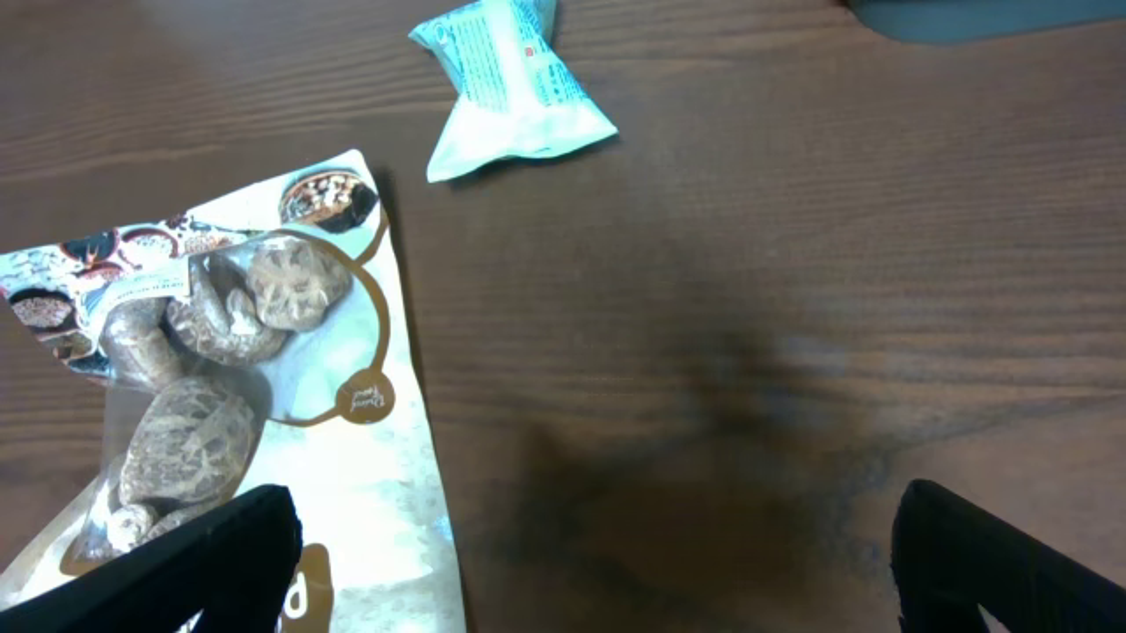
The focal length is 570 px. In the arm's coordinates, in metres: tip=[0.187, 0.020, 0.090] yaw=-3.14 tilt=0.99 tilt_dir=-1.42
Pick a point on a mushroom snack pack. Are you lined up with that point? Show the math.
Mushroom snack pack: pixel (220, 308)
Where the gripper would land, going straight down: (632, 578)
Error right in the image ≈ -0.155 m
Error up in the image ≈ 0.096 m
Image right, in the arm's axes = (cos(yaw), sin(yaw)) = (cos(-3.14), sin(-3.14)) = (-1.000, -0.002)
Image up, in the arm's axes = (-sin(yaw), cos(yaw)) = (0.002, -1.000)
Move = error right * image right + error up * image up = -0.155 * (-1.000, -0.002) + 0.096 * (0.002, -1.000) = (0.155, -0.096) m
Target = tip + move = (0.187, 0.020) + (0.155, -0.096) = (0.342, -0.076) m
Distance to move = sqrt(0.155^2 + (-0.096)^2) = 0.182 m
Lined up (within 0.02 m)? 0.182 >= 0.02, so no
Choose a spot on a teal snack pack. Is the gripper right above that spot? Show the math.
Teal snack pack: pixel (525, 115)
Where the gripper would land, going straight down: (632, 578)
Error right in the image ≈ -0.036 m
Error up in the image ≈ 0.187 m
Image right, in the arm's axes = (cos(yaw), sin(yaw)) = (cos(-3.14), sin(-3.14)) = (-1.000, -0.002)
Image up, in the arm's axes = (-sin(yaw), cos(yaw)) = (0.002, -1.000)
Move = error right * image right + error up * image up = -0.036 * (-1.000, -0.002) + 0.187 * (0.002, -1.000) = (0.036, -0.187) m
Target = tip + move = (0.187, 0.020) + (0.036, -0.187) = (0.223, -0.167) m
Distance to move = sqrt(0.036^2 + (-0.187)^2) = 0.190 m
Lined up (within 0.02 m)? 0.190 >= 0.02, so no
